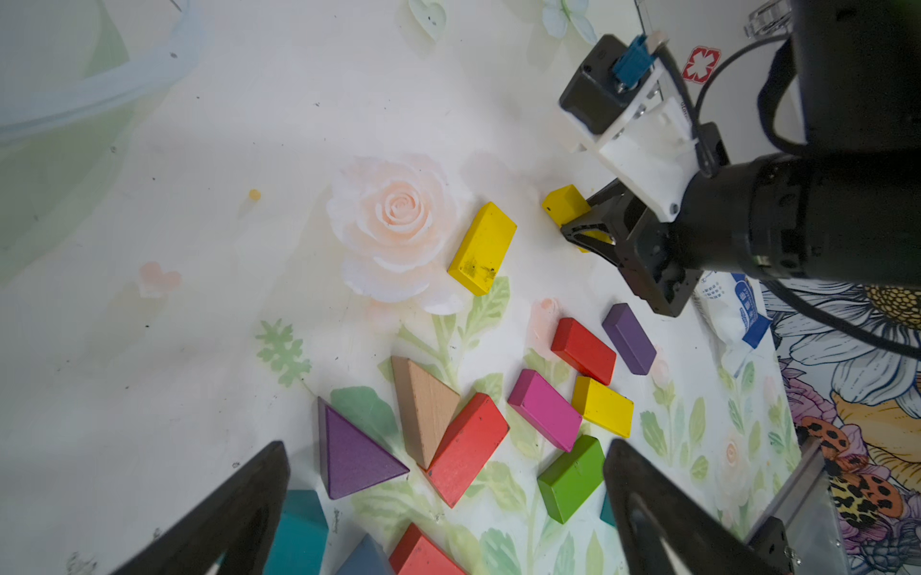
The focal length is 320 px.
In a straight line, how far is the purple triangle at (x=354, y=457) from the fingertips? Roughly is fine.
Around 0.09 m to the purple triangle at (x=354, y=457).
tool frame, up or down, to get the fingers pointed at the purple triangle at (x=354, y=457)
It's down in the gripper's frame.
